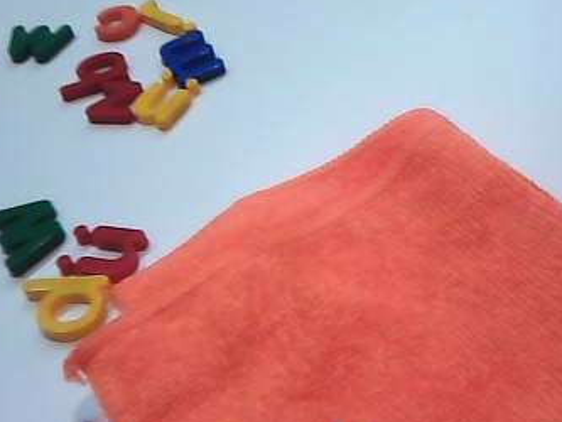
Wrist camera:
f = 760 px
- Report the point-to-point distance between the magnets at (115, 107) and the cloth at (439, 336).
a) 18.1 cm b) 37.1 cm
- a
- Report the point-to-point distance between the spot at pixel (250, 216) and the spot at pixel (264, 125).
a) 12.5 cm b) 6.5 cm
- b
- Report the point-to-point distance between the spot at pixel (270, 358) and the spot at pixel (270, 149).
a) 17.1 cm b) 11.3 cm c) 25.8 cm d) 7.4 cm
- b
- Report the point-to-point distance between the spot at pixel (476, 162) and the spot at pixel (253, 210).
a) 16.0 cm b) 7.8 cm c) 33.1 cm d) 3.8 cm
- b
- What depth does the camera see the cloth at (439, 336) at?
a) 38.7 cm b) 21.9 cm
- b
